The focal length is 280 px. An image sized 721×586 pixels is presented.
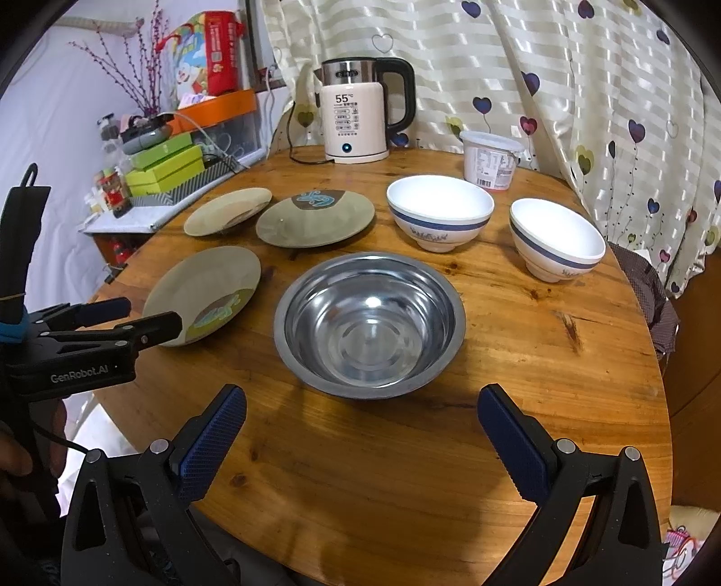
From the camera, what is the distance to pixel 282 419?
17.3 centimetres

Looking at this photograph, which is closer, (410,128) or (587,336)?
(587,336)

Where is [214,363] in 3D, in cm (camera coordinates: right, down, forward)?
(-12.4, 4.8, 20.9)

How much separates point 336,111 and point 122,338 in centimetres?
54.1

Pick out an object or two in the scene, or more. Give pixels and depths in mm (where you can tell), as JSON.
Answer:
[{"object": "white lidded tub", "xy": [491, 160], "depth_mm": 369}, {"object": "steel bowl", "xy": [370, 322], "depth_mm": 226}, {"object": "heart-print curtain", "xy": [563, 90]}]

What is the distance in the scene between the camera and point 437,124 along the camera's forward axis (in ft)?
1.79

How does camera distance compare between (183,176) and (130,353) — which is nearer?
(130,353)

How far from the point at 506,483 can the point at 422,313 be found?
0.458ft

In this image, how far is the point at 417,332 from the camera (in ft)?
0.69

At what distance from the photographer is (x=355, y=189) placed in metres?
0.42

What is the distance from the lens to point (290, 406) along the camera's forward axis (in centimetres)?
18.0

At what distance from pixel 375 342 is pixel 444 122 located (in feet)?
1.99

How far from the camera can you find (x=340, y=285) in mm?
228

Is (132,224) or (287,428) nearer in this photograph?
(287,428)

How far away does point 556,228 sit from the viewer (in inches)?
9.83

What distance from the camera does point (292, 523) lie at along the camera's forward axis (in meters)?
0.12

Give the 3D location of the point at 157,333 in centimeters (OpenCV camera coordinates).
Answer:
(-12.7, 1.7, 13.9)

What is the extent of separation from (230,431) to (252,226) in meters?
0.34
